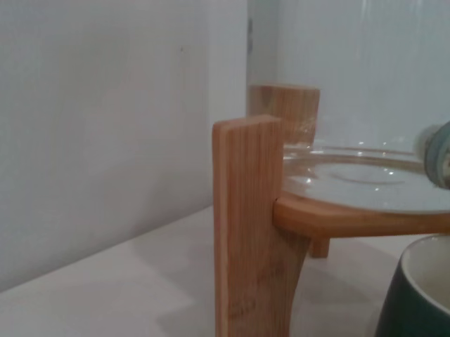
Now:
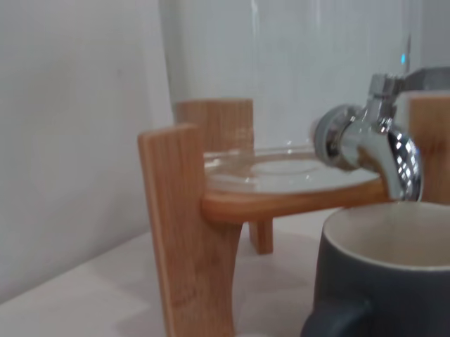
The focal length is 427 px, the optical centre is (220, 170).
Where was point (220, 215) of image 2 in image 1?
[295, 225]
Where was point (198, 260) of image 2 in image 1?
[262, 270]
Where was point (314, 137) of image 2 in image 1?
[424, 150]
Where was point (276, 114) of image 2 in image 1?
[376, 115]
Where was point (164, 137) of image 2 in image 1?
[243, 130]
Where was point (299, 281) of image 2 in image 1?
[358, 296]
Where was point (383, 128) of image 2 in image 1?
out of view
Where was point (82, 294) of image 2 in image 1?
[124, 277]
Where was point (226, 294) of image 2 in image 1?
[286, 308]
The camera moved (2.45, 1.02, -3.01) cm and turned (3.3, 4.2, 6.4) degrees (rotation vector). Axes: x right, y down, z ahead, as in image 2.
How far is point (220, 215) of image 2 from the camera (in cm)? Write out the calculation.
Same point in image 1: (295, 225)
Lens distortion: small
Corrected for the turn = (295, 225) rotated by (-3.3, -4.2, -6.4) degrees = (271, 242)
Parallax in x = 271 − 220 = 51 px
Pixels from centre = 271 − 220 = 51 px
Depth = (focal length × move right − pixels from centre × move ahead) ÷ parallax = (427 × 2.45 − 51 × (-3.01)) ÷ 51 = (1046.15 − (-153.51)) ÷ 51 = 1199.66 ÷ 51 = 23.5 cm
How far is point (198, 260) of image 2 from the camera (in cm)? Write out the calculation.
Same point in image 1: (262, 270)
Lens distortion: small
Corrected for the turn = (262, 270) rotated by (-3.3, -4.2, -6.4) degrees = (243, 292)
Parallax in x = 243 − 198 = 45 px
Pixels from centre = 243 − 220 = 23 px
Depth = (focal length × move right − pixels from centre × move ahead) ÷ parallax = (427 × 2.45 − 23 × (-3.01)) ÷ 45 = (1046.15 − (-69.23)) ÷ 45 = 1115.38 ÷ 45 = 24.8 cm
